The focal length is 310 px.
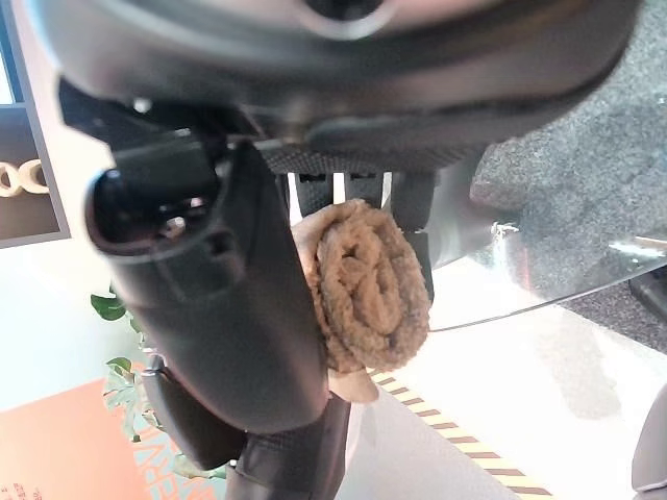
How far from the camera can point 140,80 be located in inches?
1.95

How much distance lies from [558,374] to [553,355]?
0.129 feet

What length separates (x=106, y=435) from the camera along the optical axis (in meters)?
1.406

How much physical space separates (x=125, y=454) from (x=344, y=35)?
75.51 inches

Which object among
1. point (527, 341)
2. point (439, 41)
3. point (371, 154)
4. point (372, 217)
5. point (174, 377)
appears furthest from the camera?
point (527, 341)

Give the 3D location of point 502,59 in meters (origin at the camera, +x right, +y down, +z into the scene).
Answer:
(0.025, -0.029, 0.046)

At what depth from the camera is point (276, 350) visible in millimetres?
80

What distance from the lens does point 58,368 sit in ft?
4.394

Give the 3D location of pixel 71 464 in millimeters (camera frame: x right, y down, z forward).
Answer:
(-1111, 883, 1330)

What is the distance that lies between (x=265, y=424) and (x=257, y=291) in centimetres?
4.6

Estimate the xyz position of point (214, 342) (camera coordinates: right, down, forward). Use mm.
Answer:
(-27, 20, 74)

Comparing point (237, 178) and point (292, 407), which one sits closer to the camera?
point (237, 178)

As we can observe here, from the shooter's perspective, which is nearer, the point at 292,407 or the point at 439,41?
the point at 439,41

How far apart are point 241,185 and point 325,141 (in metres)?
0.019

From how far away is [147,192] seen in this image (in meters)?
0.060

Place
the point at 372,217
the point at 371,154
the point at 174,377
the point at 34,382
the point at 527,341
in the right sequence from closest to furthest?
the point at 371,154, the point at 372,217, the point at 174,377, the point at 527,341, the point at 34,382

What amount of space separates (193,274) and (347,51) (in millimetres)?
47

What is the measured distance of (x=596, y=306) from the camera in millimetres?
526

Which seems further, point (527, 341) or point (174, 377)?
point (527, 341)

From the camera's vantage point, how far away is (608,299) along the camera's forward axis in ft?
1.667

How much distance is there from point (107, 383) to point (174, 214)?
5.839 feet

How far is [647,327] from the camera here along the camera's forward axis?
0.475 m

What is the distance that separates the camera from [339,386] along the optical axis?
0.107 m
